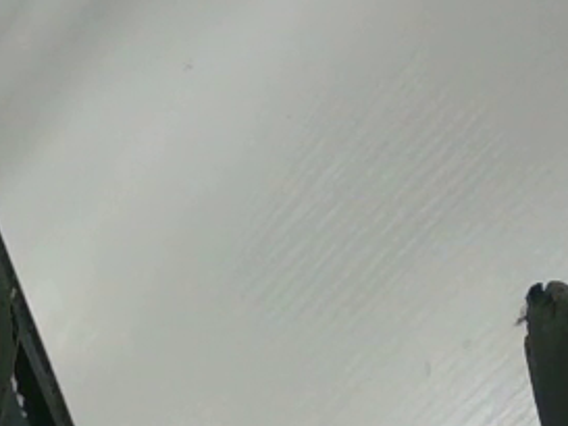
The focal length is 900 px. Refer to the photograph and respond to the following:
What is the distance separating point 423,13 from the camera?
13.20 inches

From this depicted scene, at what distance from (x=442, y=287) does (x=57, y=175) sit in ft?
0.794

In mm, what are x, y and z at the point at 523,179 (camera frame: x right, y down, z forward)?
(76, -11, 288)

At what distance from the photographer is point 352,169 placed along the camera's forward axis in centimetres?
33.7

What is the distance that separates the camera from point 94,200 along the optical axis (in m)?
0.436

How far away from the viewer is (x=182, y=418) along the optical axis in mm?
356

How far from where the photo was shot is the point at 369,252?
0.320 metres

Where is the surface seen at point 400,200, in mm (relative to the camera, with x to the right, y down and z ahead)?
(41, -4, 318)

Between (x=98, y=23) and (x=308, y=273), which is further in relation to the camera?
(x=98, y=23)

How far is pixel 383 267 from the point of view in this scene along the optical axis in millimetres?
314

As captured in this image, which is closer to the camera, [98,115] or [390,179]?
[390,179]

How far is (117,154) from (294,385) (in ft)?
0.542

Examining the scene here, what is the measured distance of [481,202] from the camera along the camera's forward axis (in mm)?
296

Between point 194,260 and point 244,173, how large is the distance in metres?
0.042

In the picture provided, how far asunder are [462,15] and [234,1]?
5.01 inches

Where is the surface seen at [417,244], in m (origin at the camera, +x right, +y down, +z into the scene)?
(0.045, 0.011, 0.307)

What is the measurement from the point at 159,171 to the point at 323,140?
0.094 metres

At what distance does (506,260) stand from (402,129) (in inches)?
2.66

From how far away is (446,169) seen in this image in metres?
0.309

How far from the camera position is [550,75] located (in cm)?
29.2

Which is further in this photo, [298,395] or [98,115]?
[98,115]
